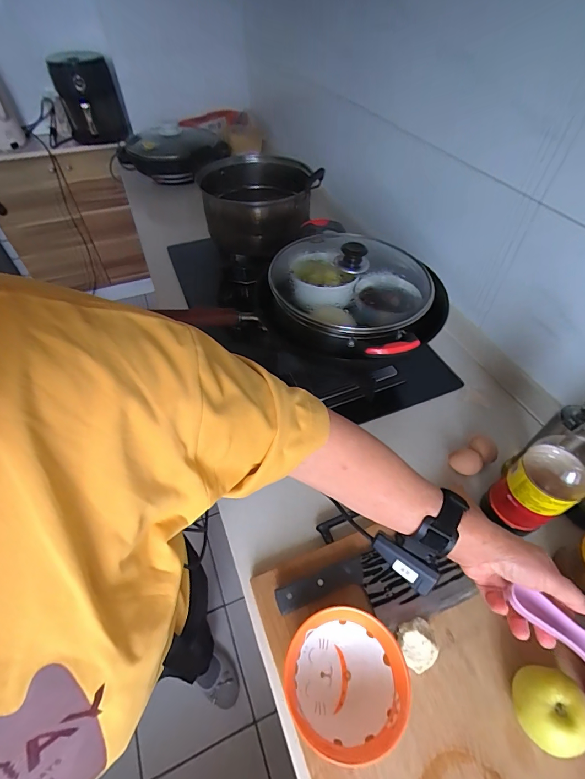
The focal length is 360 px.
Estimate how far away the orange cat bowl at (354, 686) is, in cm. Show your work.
Opposite edges: (346, 606), (346, 767)
Physical size ≈ 17.2 cm
Size in the image = 767 - 606 = 161 px
Distance = focal length × physical size / size in the image = 360 × 17.2 / 161 = 38.5 cm
